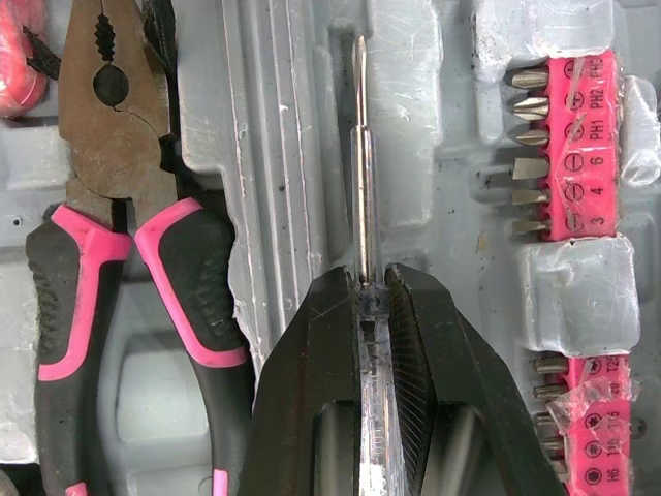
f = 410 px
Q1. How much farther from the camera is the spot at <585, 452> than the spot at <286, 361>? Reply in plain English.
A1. The spot at <585, 452> is farther by 4 centimeters.

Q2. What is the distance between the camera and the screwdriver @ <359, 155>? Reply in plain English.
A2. I'd say 10 centimeters.

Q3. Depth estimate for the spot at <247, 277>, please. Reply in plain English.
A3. It's about 11 centimeters away.

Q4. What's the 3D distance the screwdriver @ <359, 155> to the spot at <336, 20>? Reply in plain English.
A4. Roughly 4 centimeters in a straight line.

